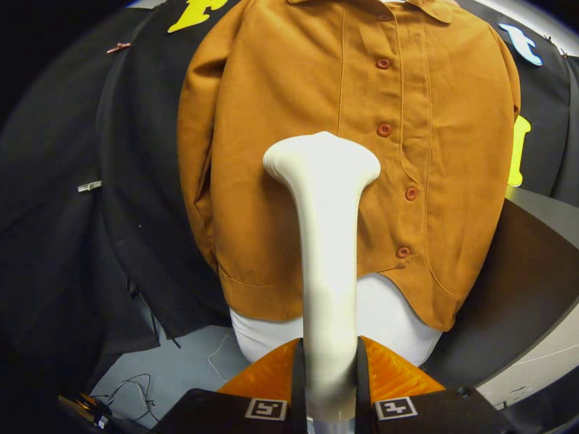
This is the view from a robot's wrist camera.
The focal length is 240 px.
depth order the shirt at (297, 111) vs the steamer at (323, 257) - farther:
the shirt
point (445, 162) or point (207, 321) nearer camera:
point (445, 162)
point (370, 299) distance from lens:
0.275 metres
point (262, 296) distance from viewpoint:
0.303 metres
measured depth of point (161, 235):
0.848 metres
depth to point (385, 169):
0.234 metres
point (247, 311) camera depth:
0.315 metres
